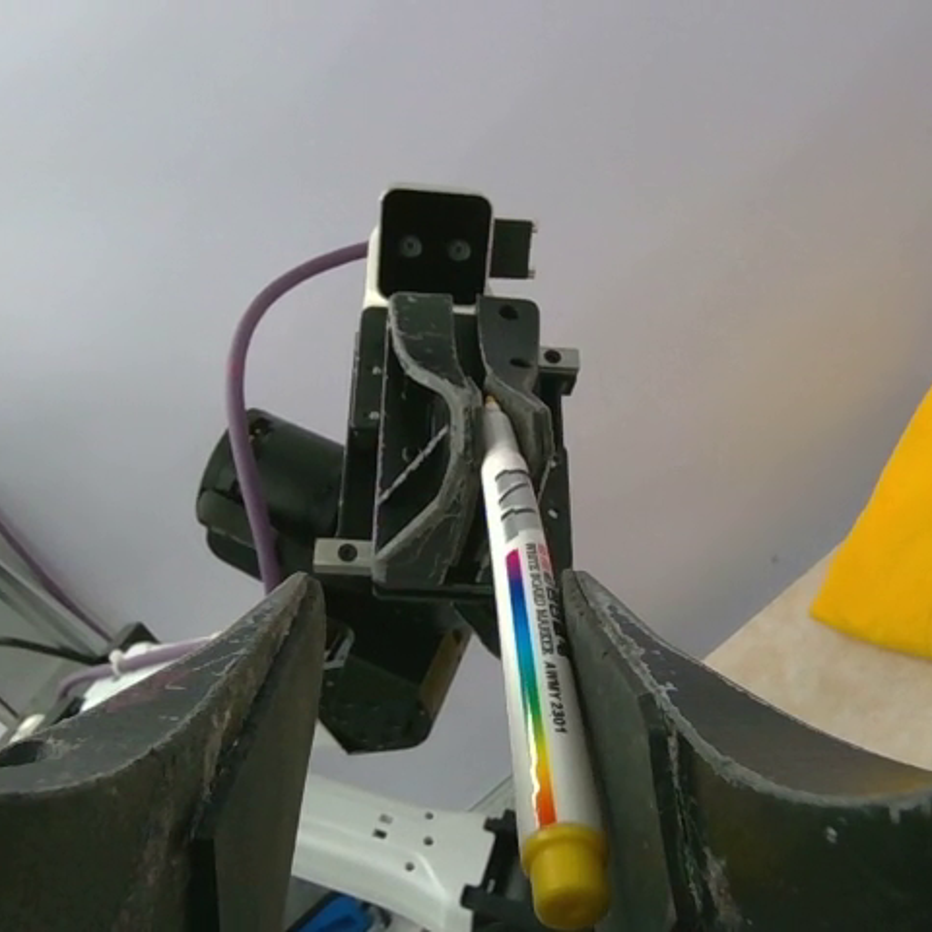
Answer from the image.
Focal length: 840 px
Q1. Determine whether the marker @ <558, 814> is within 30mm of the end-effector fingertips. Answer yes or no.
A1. no

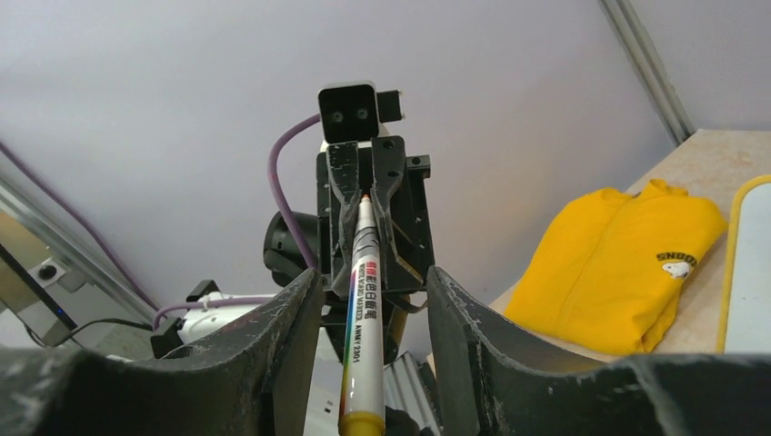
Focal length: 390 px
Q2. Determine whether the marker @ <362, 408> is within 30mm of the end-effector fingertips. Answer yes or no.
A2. no

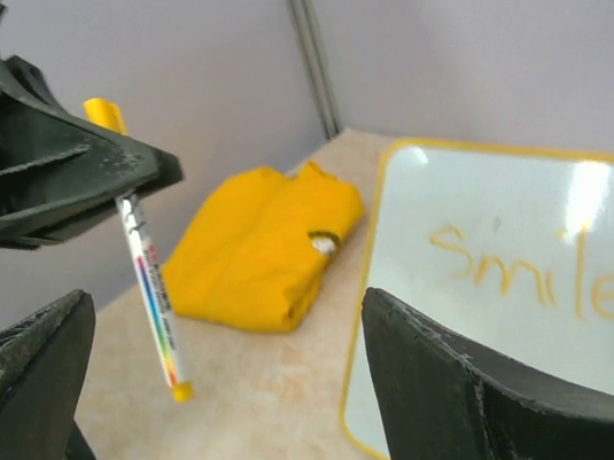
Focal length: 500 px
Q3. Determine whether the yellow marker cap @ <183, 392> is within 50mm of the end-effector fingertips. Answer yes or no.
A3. no

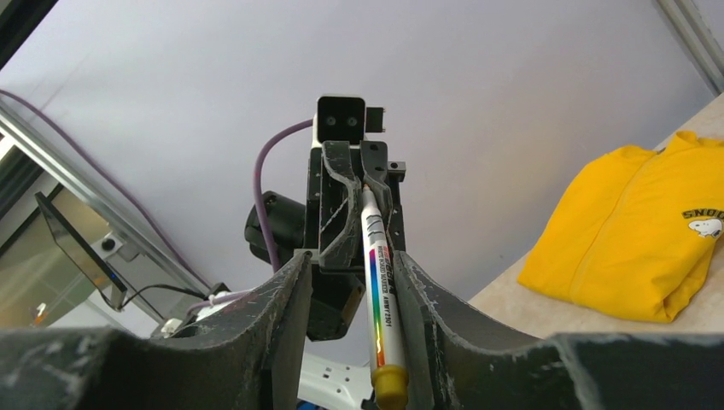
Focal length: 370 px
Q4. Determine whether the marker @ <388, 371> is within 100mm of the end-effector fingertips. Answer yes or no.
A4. yes

